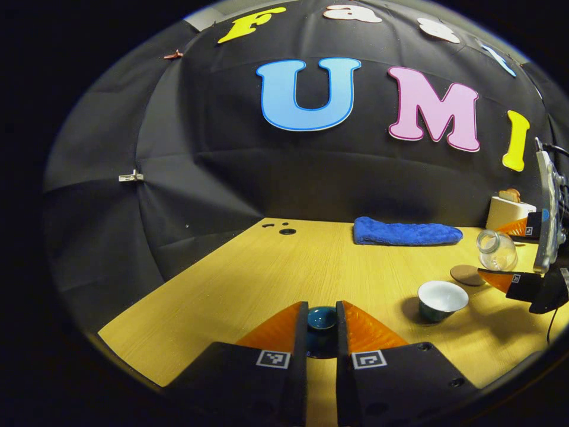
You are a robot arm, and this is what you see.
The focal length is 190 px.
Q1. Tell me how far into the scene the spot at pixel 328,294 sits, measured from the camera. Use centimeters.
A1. About 28.7 centimeters

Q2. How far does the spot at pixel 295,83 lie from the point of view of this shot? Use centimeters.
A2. About 47.1 centimeters

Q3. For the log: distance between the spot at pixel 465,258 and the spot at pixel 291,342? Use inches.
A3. About 20.2 inches

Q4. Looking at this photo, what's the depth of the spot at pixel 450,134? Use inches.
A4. About 15.0 inches

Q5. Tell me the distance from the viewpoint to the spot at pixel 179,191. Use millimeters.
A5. About 645 millimeters

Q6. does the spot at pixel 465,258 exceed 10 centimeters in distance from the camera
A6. Yes

